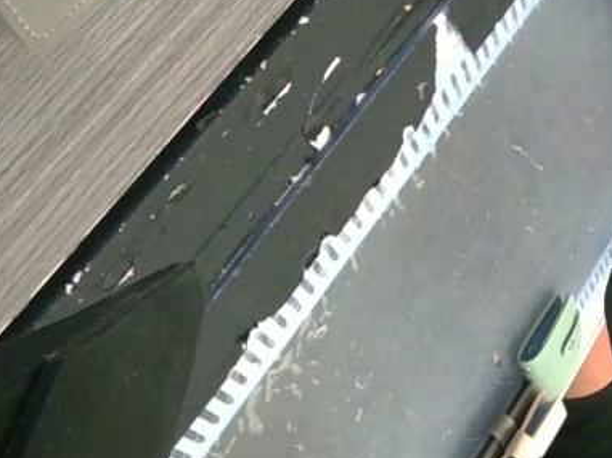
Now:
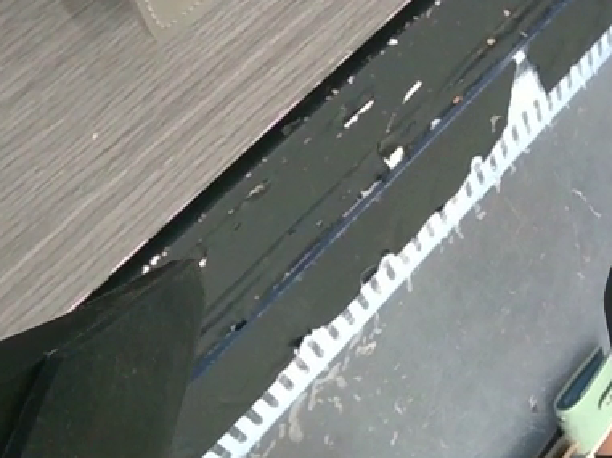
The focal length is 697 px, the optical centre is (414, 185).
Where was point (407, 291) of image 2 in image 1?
[353, 270]
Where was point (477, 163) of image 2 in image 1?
[410, 132]
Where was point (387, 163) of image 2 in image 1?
[315, 144]
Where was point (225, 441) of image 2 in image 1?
[183, 445]
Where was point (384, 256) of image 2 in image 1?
[324, 238]
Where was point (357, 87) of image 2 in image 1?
[271, 72]
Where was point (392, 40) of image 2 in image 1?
[303, 19]
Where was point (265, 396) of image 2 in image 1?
[218, 394]
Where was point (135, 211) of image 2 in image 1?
[47, 230]
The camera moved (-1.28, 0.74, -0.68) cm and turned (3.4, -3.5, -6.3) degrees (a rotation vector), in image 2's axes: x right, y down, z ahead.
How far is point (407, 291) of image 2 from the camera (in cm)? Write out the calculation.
Same point in image 1: (353, 270)
Lens distortion: small
Corrected for the turn = (353, 270) rotated by (-3.4, 3.5, 6.3) degrees = (384, 307)
Disparity in x = 384 - 407 = -23 px
Pixels from centre = 384 - 414 = -30 px
Depth = (focal length × move right - pixels from centre × move ahead) / disparity = (697 × (-1.28) - (-30) × (-0.68)) / (-23) = (-892.16 - 20.4) / (-23) = -912.56 / (-23) = 39.7 cm
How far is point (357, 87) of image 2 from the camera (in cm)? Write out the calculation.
Same point in image 1: (271, 72)
Lens distortion: small
Corrected for the turn = (271, 72) rotated by (-3.4, 3.5, 6.3) degrees = (327, 103)
Disparity in x = 327 - 357 = -30 px
Pixels from centre = 327 - 414 = -87 px
Depth = (focal length × move right - pixels from centre × move ahead) / disparity = (697 × (-1.28) - (-87) × (-0.68)) / (-30) = (-892.16 - 59.16) / (-30) = -951.32 / (-30) = 31.7 cm
